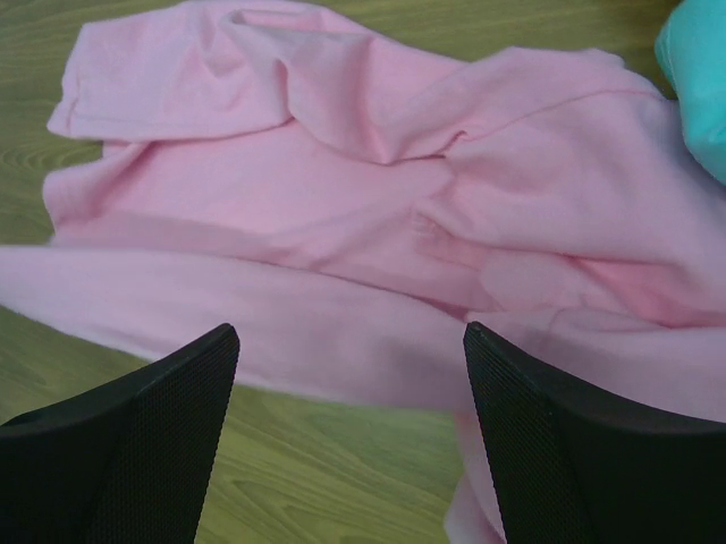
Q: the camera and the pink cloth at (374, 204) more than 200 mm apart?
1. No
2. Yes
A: 2
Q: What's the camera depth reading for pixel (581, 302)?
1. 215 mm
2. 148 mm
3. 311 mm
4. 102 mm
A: 1
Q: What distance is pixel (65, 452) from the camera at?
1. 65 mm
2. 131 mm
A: 1
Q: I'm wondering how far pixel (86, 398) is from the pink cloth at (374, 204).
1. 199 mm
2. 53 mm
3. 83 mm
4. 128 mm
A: 1
